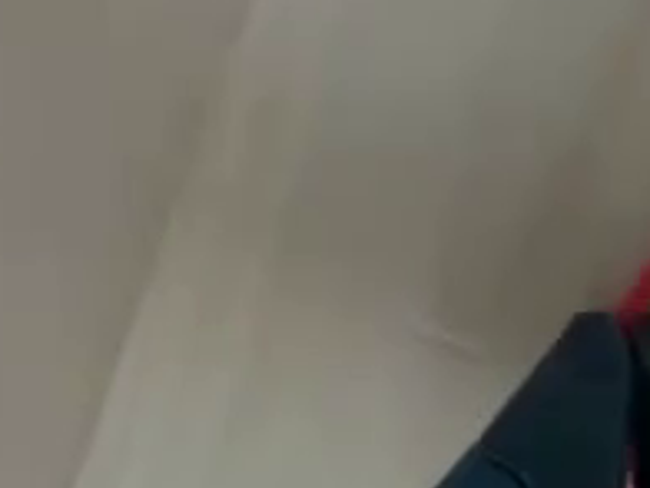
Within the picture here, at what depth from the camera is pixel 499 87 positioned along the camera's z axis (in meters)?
0.095

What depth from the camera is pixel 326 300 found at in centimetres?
10.4

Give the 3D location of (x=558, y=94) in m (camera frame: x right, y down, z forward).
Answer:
(0.021, -0.013, 0.094)

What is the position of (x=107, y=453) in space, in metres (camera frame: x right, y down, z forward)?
(-0.021, 0.021, 0.114)

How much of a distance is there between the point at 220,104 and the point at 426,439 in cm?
3.8

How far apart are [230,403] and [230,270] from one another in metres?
0.014

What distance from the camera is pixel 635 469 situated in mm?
88

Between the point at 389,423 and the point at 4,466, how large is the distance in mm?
40

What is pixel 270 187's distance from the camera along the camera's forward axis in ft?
0.335

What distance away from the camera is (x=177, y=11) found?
0.327 feet

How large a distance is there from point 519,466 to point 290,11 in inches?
1.84

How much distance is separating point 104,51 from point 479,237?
3.9 cm

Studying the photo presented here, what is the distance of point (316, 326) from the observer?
105 millimetres

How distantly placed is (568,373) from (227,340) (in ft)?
0.116

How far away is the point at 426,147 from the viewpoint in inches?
3.85

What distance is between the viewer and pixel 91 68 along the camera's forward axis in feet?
0.338

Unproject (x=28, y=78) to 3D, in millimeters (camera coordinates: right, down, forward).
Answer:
(-27, -16, 105)

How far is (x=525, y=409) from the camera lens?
0.081 meters
